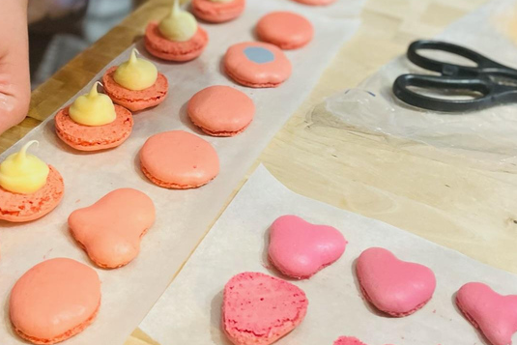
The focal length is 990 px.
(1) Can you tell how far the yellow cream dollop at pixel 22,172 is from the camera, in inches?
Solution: Close to 21.5 inches.
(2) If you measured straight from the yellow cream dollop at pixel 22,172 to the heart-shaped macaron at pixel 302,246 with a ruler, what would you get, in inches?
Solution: The distance is about 6.2 inches.
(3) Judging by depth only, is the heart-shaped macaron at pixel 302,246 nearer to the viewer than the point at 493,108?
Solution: Yes
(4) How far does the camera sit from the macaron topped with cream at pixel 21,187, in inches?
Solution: Roughly 21.4 inches from the viewpoint.
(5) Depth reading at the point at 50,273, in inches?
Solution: 19.9 inches from the camera.
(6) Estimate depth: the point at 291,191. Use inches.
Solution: 22.7 inches.
